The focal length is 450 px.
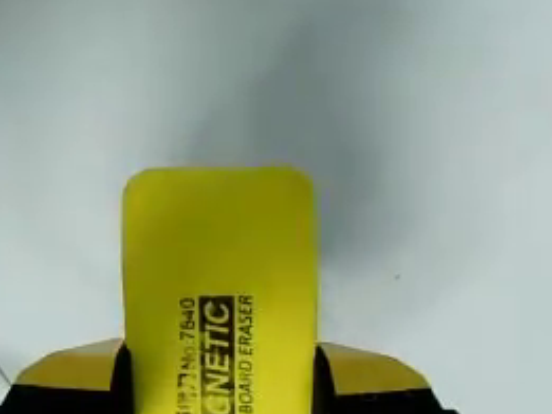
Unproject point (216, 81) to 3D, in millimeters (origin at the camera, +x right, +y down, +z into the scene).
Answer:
(-24, -51, 176)

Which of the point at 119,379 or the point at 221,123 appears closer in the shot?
the point at 119,379

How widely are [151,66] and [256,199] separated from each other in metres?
0.105

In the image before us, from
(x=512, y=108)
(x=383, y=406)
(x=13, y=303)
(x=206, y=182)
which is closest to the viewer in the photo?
(x=383, y=406)

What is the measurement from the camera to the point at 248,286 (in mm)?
96

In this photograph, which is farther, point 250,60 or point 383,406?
point 250,60

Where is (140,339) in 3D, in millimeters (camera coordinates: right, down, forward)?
(-29, 30, 92)

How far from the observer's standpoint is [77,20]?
6.77 inches

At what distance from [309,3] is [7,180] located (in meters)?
0.154

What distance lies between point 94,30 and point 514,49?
20.0 cm

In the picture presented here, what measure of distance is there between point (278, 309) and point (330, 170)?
9.3cm

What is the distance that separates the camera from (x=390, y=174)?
0.181 meters

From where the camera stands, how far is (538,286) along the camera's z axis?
0.608 ft

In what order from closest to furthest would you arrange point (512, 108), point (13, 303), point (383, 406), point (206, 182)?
point (383, 406) < point (206, 182) < point (13, 303) < point (512, 108)

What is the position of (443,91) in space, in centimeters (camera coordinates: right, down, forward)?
(7.5, -4.9, 18.4)

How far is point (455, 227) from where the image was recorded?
0.183 meters

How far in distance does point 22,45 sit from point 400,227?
0.609 ft

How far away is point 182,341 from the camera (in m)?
0.093

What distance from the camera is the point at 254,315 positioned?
0.096 meters

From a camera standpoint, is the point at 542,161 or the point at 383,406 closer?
the point at 383,406

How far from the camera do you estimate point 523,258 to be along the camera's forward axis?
0.607 feet

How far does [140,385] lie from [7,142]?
135mm

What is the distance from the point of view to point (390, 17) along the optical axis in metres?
0.183
